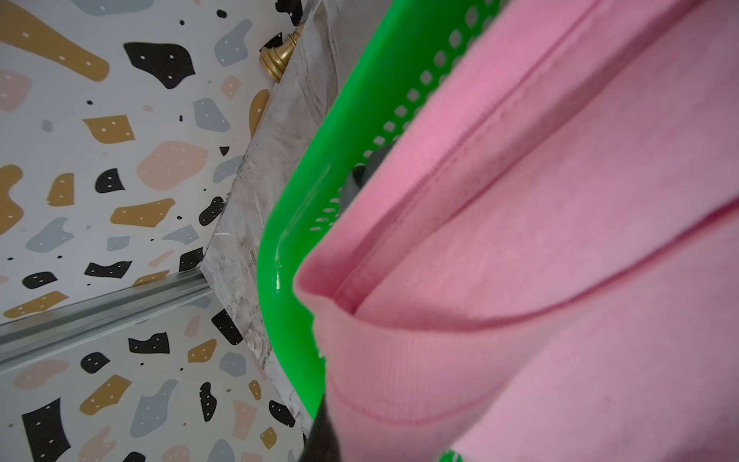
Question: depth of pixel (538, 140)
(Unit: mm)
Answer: About 65 mm.

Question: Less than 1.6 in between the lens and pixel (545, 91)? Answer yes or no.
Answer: No.

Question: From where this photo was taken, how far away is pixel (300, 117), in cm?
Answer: About 23.8 cm.

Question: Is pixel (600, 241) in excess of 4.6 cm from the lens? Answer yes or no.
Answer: Yes.

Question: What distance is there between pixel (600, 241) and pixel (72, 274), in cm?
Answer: About 43.3 cm.

